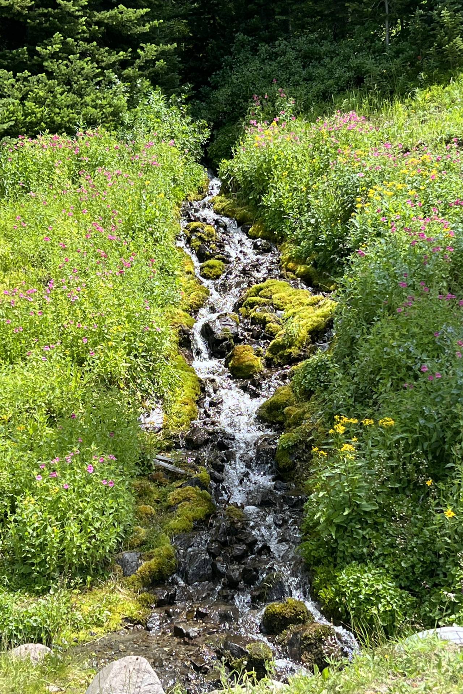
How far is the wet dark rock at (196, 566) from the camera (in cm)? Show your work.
Edge pixels: (197, 548), (197, 582)
Real size ≈ 31.0 cm
Size in pixels = 582 − 548 = 34 px
Focal length ≈ 540 px
Depth = focal length × real size / size in pixels = 540 × 31.0 / 34 = 492.4 cm
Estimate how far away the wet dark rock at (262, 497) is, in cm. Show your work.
Edge pixels: (246, 497), (277, 497)
Real size ≈ 32.8 cm
Size in pixels = 277 − 246 = 31 px
Depth = focal length × real size / size in pixels = 540 × 32.8 / 31 = 571.4 cm
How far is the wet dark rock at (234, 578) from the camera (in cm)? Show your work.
Edge pixels: (233, 565), (233, 588)
Real size ≈ 19.5 cm
Size in pixels = 588 − 565 = 23 px
Depth = focal length × real size / size in pixels = 540 × 19.5 / 23 = 457.8 cm
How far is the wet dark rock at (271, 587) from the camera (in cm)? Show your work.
Edge pixels: (250, 592), (291, 592)
Real size ≈ 34.3 cm
Size in pixels = 291 − 250 = 41 px
Depth = focal length × real size / size in pixels = 540 × 34.3 / 41 = 451.8 cm
